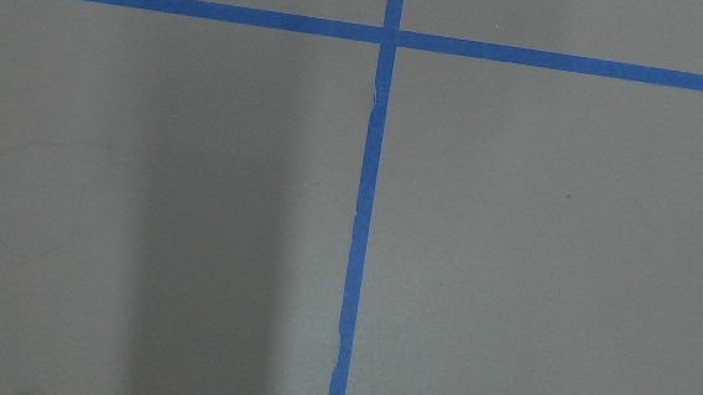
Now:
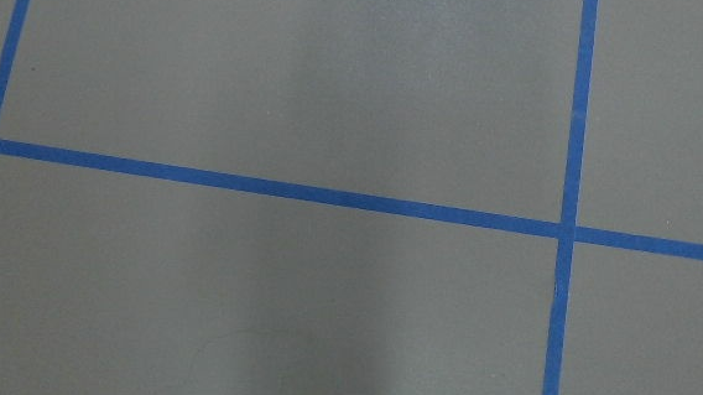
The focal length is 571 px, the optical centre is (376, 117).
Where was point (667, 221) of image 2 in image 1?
[496, 25]
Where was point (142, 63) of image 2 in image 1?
out of view
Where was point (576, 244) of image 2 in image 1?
[398, 49]
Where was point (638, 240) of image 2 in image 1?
[463, 45]
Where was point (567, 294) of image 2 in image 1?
[387, 100]
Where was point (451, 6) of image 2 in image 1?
out of view
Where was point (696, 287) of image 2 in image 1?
[521, 94]
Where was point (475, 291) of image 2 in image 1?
[290, 99]
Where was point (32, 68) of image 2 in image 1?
out of view
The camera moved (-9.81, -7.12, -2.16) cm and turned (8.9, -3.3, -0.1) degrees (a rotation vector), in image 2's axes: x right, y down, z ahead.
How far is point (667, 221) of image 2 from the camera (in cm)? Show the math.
Same point in image 1: (496, 25)
Lens distortion: small
Corrected for the turn = (496, 25) rotated by (-8.9, 3.3, 0.1) degrees = (529, 114)
Disparity in x = 529 - 667 = -138 px
Pixels from centre = 529 - 376 = 153 px
Depth = (focal length * move right - pixels from centre * move ahead) / disparity = (571 * (-9.81) - 153 * (-2.16)) / (-138) = (-5601.51 - (-330.48)) / (-138) = -5271.03 / (-138) = 38.2 cm
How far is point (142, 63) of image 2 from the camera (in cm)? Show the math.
Same point in image 1: out of view, so can't triangulate
Depth: about 40.1 cm
